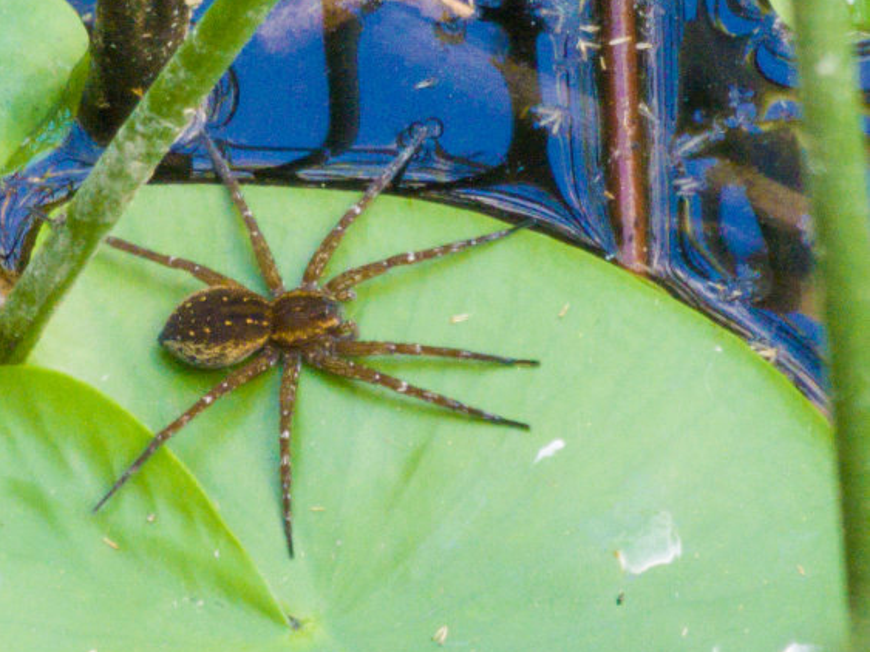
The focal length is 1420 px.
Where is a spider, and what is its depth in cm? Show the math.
Location: (294, 325)
Edge pixels: (93, 507), (526, 226)
Apparent size = sqrt((526 - 93)^2 + (507 - 226)^2) = 516 px
Actual size ≈ 5.3 cm
Distance = focal length * actual size / apparent size = 1420 * 5.3 / 516 = 14.6 cm
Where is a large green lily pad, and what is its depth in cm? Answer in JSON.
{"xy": [384, 502], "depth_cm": 13.3}
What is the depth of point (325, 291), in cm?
15.0
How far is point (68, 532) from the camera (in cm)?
13.0
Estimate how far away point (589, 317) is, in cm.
14.1
